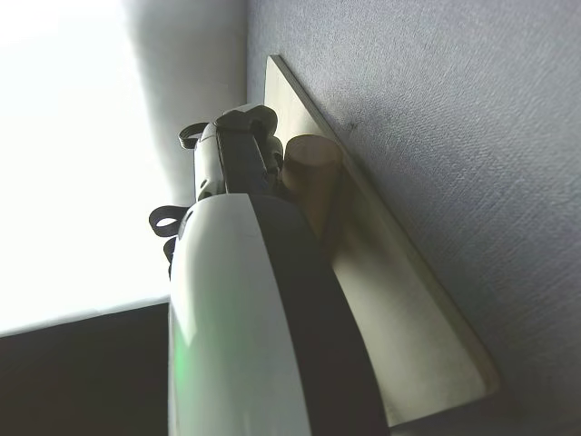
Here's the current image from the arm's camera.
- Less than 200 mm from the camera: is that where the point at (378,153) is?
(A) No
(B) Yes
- (B) Yes
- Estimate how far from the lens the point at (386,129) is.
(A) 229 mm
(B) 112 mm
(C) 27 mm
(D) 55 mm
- (B) 112 mm
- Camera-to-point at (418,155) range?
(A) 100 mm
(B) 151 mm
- (A) 100 mm
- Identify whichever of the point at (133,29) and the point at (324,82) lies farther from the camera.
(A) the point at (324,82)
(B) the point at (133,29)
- (B) the point at (133,29)
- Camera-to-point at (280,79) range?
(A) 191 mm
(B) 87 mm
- (A) 191 mm
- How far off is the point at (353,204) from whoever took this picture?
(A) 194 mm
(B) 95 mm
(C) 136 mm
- (C) 136 mm
